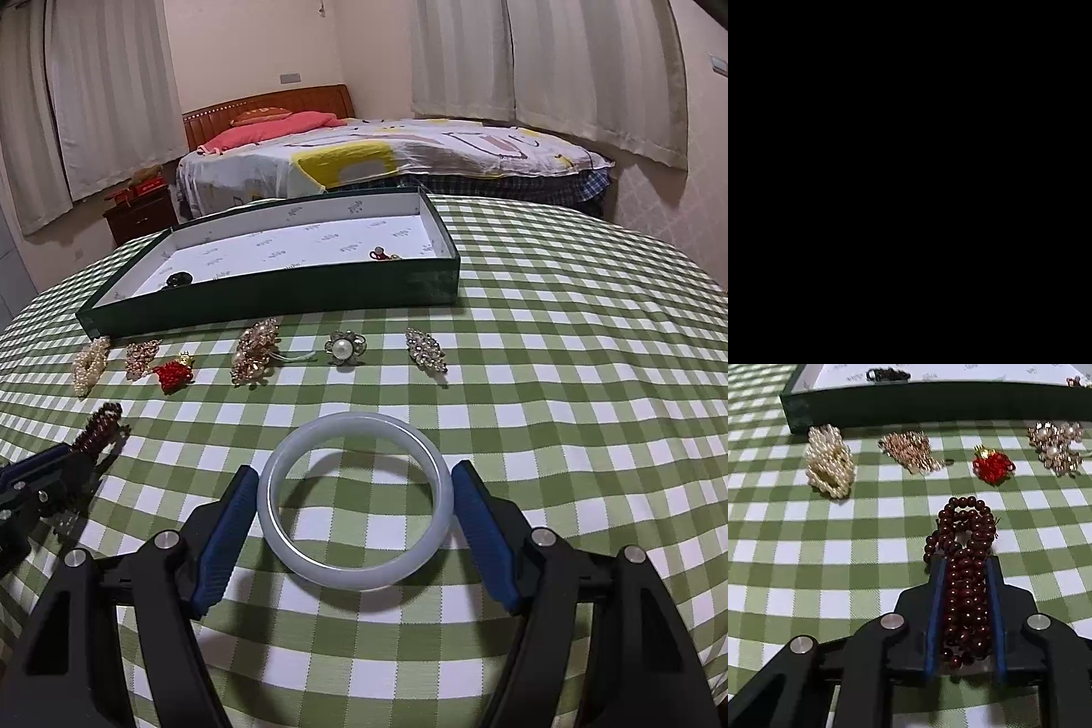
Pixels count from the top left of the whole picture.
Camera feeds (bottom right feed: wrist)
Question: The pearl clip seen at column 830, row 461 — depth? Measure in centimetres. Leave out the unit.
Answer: 16.8

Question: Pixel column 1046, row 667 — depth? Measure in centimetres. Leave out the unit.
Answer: 6.2

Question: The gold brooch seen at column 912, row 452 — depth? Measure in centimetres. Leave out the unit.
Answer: 19.0

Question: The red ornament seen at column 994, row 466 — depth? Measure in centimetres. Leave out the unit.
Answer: 17.0

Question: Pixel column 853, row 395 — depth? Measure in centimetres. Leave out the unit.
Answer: 18.6

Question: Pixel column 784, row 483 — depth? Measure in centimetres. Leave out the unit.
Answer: 18.1

